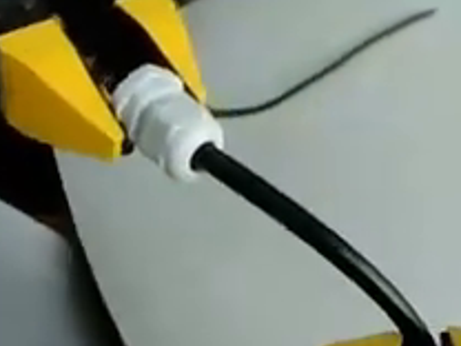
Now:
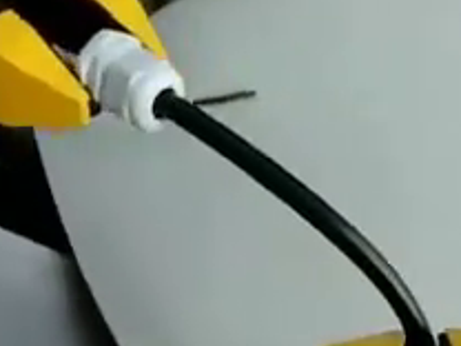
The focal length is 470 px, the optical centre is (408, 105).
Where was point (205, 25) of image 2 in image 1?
[222, 31]
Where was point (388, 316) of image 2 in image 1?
[393, 322]
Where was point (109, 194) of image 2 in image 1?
[120, 183]
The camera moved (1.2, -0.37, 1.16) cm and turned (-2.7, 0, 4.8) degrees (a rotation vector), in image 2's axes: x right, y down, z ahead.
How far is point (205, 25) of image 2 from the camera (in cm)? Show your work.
Match in image 1: (222, 31)
Lens distortion: too large to triangulate
Depth by eye ≈ 52.6 cm
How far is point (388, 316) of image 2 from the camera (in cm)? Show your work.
Match in image 1: (393, 322)
Lens distortion: too large to triangulate
Depth by eye ≈ 23.5 cm
